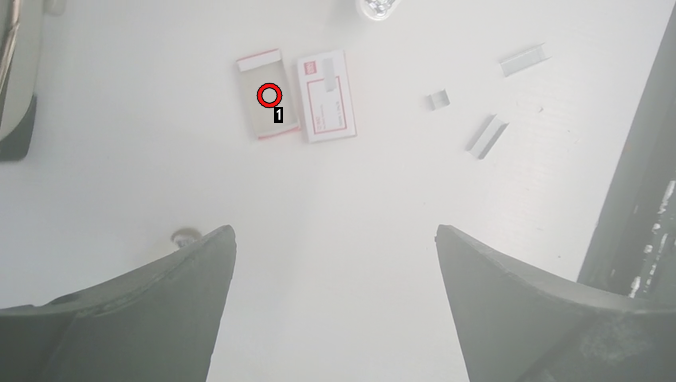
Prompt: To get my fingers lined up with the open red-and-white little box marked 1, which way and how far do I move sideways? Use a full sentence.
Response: Measured sideways from the fingers, the position of the open red-and-white little box marked 1 is 5.6 centimeters to the left.

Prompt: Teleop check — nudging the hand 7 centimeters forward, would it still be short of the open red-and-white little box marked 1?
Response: Yes.

